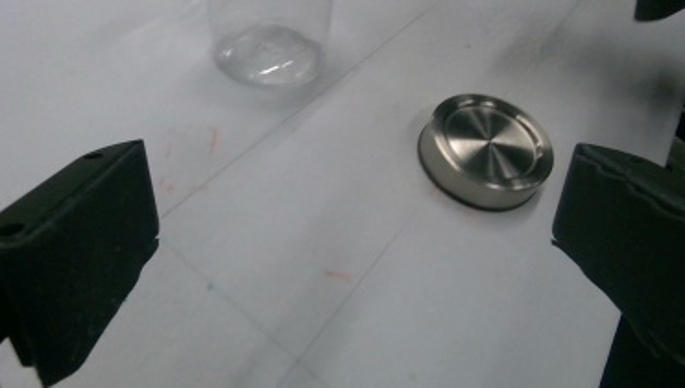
- camera distance: the surface at (571,327) less than the jar? (Y/N)
If it isn't there, say "unknown".
- Y
- Where in the image do you see the lid, and how far from the camera (in centimeters)? If it isn't there, say "unknown".
- (488,150), 22.1cm
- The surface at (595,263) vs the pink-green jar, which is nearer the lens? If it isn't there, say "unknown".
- unknown
